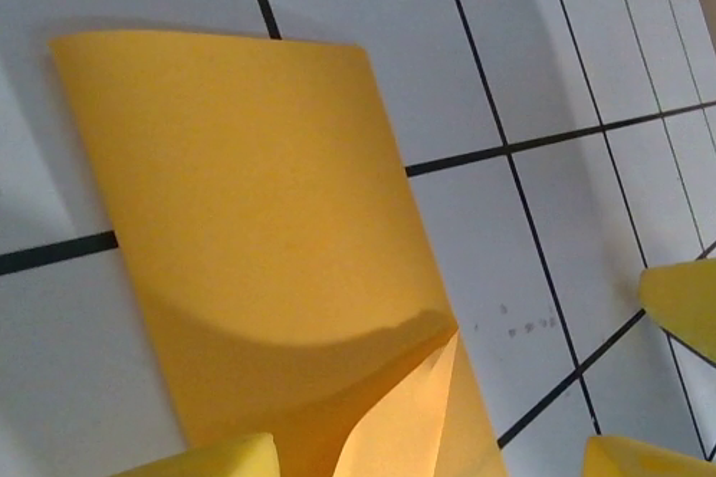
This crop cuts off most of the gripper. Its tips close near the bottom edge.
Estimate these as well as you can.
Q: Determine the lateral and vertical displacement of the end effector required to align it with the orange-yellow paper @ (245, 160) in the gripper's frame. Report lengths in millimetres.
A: It's 48 mm left and 28 mm up in the gripper's frame.
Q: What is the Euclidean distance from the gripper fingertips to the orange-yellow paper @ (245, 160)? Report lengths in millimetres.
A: It measures 94 mm.
